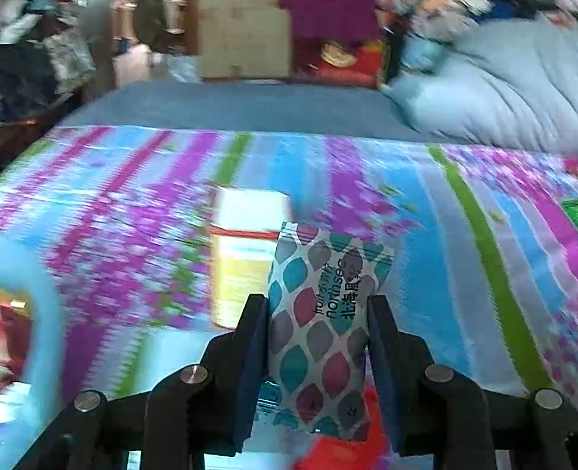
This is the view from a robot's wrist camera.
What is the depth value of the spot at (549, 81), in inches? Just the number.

30.5

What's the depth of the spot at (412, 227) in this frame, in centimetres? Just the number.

57.9

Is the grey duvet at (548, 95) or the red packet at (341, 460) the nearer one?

red packet

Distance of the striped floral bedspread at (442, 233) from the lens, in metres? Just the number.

0.566

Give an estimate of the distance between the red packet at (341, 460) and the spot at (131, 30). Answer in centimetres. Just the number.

452.3

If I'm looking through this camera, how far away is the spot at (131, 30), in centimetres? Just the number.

350.4

